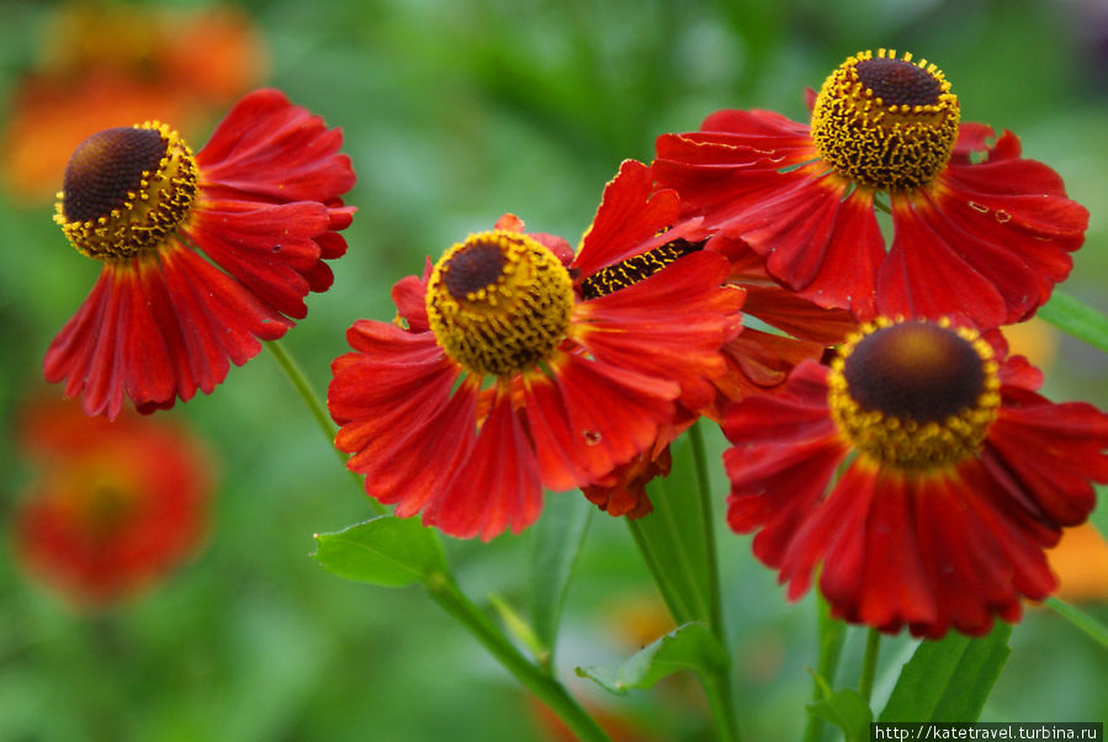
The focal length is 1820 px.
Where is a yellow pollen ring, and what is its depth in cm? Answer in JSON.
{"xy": [911, 432], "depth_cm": 19.4}
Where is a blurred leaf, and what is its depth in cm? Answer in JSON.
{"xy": [679, 539], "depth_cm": 23.3}
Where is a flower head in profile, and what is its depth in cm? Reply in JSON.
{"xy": [874, 157], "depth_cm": 22.8}
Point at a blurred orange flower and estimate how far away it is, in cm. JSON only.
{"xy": [109, 503], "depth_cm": 44.9}
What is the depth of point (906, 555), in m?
0.188
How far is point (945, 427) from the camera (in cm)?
19.3
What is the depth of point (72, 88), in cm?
53.5
